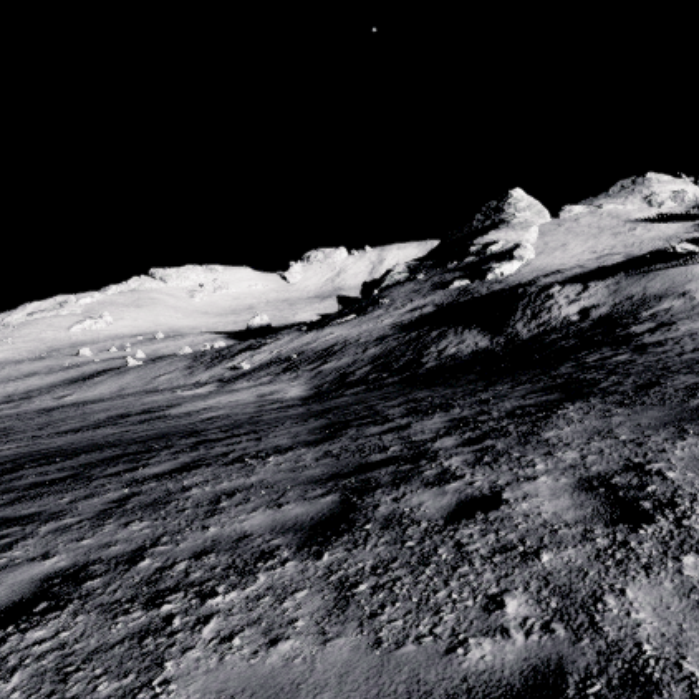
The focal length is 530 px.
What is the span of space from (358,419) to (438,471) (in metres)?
4.81

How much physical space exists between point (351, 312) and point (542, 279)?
28329 mm

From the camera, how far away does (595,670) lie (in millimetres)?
1970

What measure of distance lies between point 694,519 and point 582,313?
82.3 ft

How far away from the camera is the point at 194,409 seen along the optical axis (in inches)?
879

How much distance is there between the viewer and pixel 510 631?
230cm

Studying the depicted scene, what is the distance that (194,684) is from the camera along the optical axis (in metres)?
2.24

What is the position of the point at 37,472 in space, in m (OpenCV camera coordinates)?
(-5.43, 2.18, 9.06)

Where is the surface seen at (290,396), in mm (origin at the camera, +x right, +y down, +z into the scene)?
(-2772, 2355, 24938)

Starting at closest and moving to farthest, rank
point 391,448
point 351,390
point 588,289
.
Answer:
point 391,448 < point 351,390 < point 588,289

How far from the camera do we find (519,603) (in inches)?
99.4

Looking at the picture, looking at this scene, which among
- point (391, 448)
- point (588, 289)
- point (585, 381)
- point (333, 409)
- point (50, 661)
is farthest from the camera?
point (588, 289)

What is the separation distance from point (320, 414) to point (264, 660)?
9.56 meters

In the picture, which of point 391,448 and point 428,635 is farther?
point 391,448

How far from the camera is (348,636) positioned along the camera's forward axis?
245cm

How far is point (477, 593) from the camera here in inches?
106

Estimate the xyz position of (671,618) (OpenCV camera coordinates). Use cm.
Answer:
(145, 122, 223)

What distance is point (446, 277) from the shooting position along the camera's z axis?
61201 mm

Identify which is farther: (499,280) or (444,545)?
(499,280)

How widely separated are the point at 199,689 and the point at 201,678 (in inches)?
3.4

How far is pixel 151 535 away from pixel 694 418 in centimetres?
568

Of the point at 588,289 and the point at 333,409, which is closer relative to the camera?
the point at 333,409

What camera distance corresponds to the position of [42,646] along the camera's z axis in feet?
9.06
